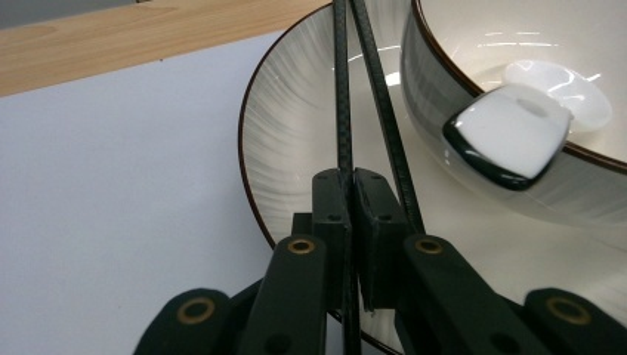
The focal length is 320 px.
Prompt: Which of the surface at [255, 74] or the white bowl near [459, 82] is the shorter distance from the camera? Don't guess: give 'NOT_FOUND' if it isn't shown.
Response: The closer one is the white bowl near [459, 82].

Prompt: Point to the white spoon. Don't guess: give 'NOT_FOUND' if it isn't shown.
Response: [516, 126]

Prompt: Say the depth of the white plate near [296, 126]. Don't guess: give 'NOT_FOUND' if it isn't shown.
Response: About 14.5 centimeters.

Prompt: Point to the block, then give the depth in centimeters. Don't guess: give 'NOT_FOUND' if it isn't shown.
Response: NOT_FOUND

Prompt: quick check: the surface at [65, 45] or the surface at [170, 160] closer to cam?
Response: Looks like the surface at [170, 160].

